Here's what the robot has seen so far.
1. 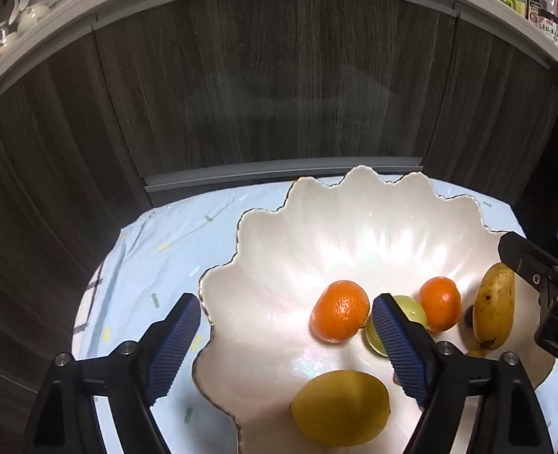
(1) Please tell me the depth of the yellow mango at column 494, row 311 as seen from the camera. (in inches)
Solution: Along the camera's viewing axis, the yellow mango at column 494, row 311 is 5.4in out.
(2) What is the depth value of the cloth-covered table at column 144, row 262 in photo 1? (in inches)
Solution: From the look of it, the cloth-covered table at column 144, row 262 in photo 1 is 9.7in from the camera.
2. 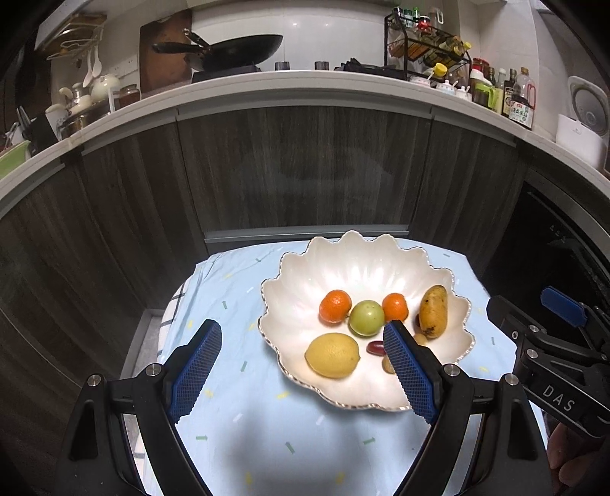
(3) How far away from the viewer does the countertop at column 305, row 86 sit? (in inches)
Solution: From the look of it, the countertop at column 305, row 86 is 14.4in from the camera.
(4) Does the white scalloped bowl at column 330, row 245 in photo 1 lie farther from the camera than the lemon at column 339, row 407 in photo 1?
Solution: yes
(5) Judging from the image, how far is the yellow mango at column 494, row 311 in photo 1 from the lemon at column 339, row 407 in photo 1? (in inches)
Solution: The Euclidean distance from the yellow mango at column 494, row 311 in photo 1 to the lemon at column 339, row 407 in photo 1 measures 5.6in.
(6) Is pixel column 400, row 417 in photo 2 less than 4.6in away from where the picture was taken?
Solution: no
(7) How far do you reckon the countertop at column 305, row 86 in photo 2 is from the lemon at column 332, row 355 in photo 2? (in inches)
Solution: From the countertop at column 305, row 86 in photo 2 to the lemon at column 332, row 355 in photo 2 it is 18.0in.
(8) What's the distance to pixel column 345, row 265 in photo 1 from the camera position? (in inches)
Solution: The z-distance from the camera to pixel column 345, row 265 in photo 1 is 9.2in.
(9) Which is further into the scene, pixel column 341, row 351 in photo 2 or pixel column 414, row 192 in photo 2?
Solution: Of pixel column 341, row 351 in photo 2 and pixel column 414, row 192 in photo 2, the camera is farther from pixel column 414, row 192 in photo 2.
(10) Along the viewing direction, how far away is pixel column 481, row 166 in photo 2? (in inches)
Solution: The camera's distance to pixel column 481, row 166 in photo 2 comes out to 19.2in.
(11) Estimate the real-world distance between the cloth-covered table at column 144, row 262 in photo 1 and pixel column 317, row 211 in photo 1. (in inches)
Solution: The distance from the cloth-covered table at column 144, row 262 in photo 1 to pixel column 317, row 211 in photo 1 is 7.4in.
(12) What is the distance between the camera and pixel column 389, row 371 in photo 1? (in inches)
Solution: Along the camera's viewing axis, pixel column 389, row 371 in photo 1 is 6.5in out.
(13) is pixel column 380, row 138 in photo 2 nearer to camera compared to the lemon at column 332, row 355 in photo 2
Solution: no
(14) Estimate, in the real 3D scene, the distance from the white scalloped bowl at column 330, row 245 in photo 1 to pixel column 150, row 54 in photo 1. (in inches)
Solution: The direct distance between the white scalloped bowl at column 330, row 245 in photo 1 and pixel column 150, row 54 in photo 1 works out to 14.5in.
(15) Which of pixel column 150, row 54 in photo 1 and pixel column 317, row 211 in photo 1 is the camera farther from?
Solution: Between pixel column 150, row 54 in photo 1 and pixel column 317, row 211 in photo 1, the one lying at greater depth is pixel column 150, row 54 in photo 1.
